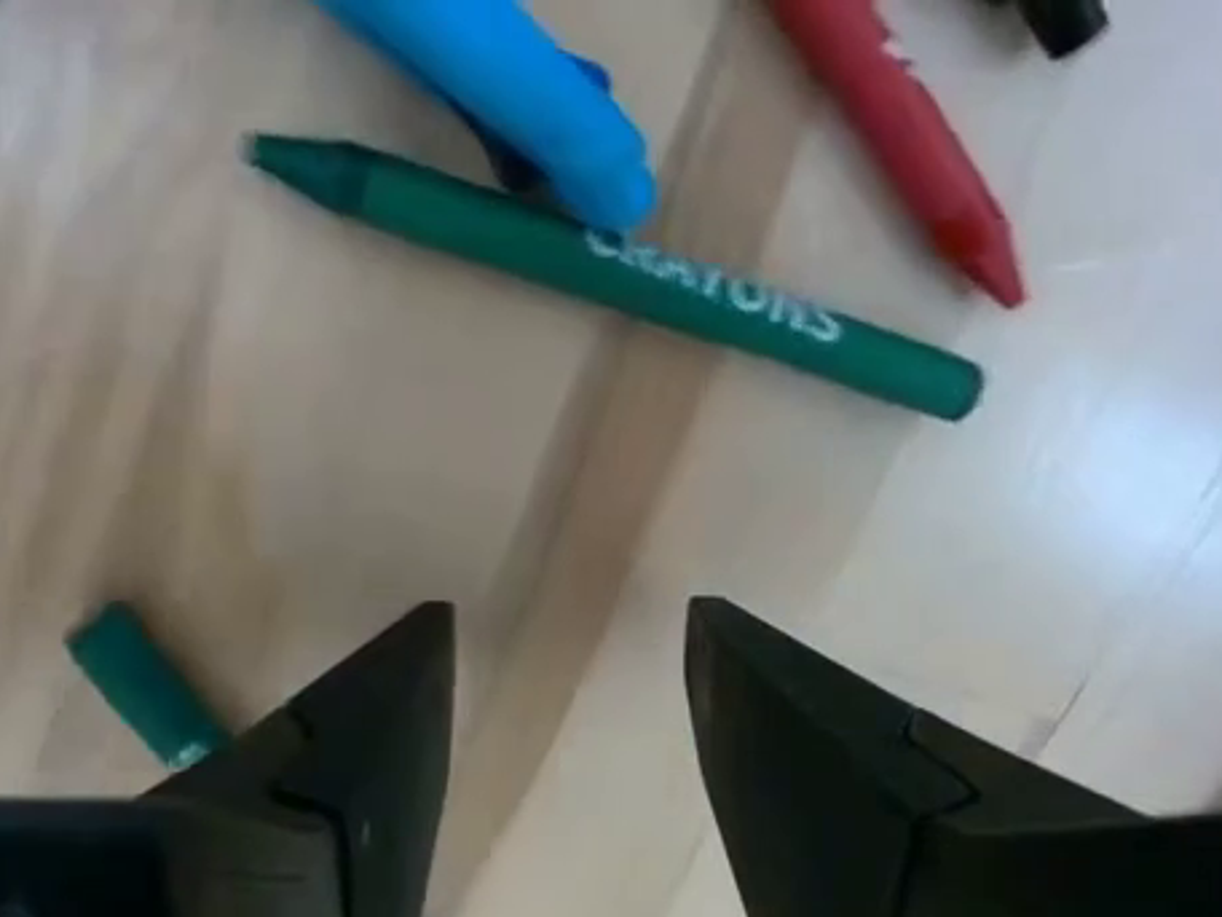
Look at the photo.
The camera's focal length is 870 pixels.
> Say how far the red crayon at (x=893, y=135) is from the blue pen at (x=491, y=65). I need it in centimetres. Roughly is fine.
5 centimetres.
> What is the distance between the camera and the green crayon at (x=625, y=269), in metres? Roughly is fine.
0.09 metres.
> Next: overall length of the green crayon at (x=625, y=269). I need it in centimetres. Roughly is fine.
9 centimetres.
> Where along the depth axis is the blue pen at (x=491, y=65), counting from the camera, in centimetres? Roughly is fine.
8 centimetres.
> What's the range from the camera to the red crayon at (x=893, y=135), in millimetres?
96 millimetres.
